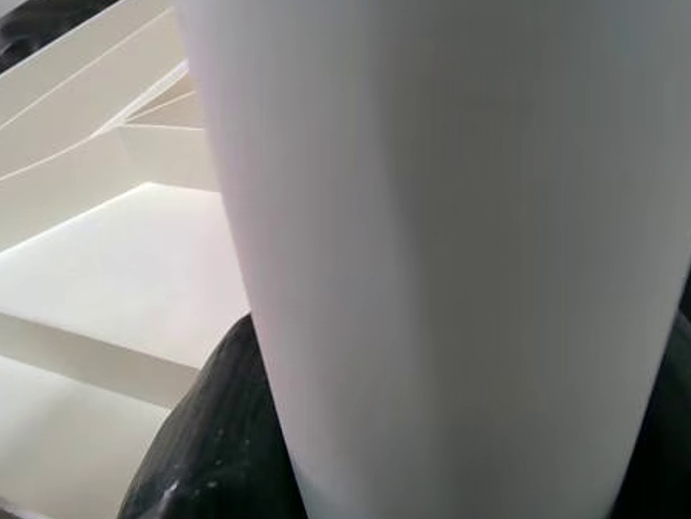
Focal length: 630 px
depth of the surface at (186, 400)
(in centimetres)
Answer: Approximately 6.8 centimetres
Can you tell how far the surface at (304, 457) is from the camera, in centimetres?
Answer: Approximately 6.0 centimetres
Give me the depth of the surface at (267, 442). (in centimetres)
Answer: Approximately 6.1 centimetres
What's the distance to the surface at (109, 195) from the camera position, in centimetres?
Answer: Approximately 31.4 centimetres
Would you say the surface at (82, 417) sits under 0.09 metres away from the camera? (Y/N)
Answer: N
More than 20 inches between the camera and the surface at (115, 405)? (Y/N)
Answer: N
